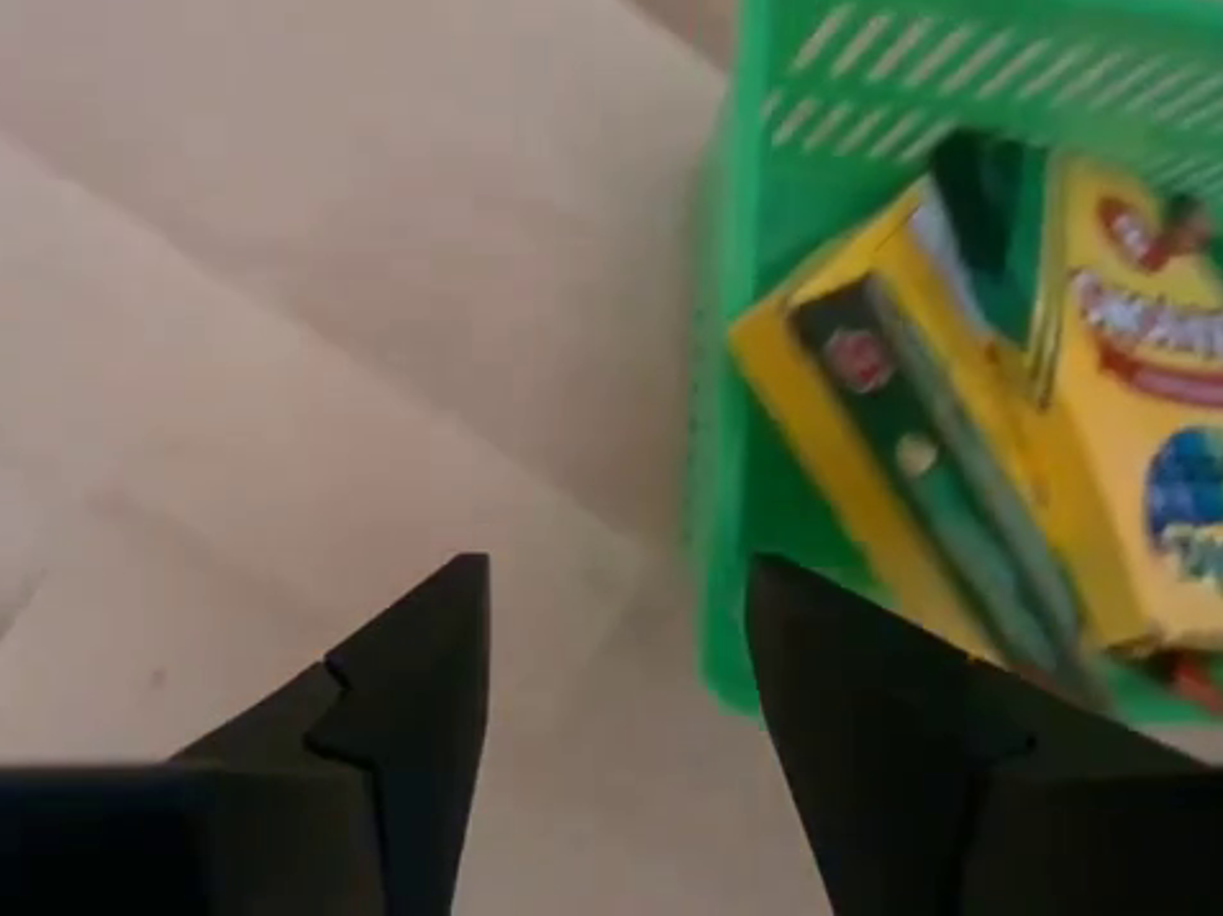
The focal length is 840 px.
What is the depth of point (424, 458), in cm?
16.8
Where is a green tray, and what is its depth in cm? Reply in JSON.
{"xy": [1206, 91], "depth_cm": 14.3}
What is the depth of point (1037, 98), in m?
0.15
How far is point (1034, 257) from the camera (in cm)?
14.7
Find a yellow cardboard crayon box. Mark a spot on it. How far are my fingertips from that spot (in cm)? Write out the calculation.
Where the fingertips would meet: at (631, 593), depth ≈ 10.9 cm
Yellow cardboard crayon box: at (1019, 381), depth ≈ 13.8 cm
Ahead = object depth − fingertip depth = 13.8 − 10.9 = 2.9 cm
Right of the fingertips ≈ 6.8 cm
Down from the fingertips ≈ -3.0 cm
Distance = √(ahead² + right² + down²) = √(2.9² + 6.8² + (-3.0)²) = 8.0 cm
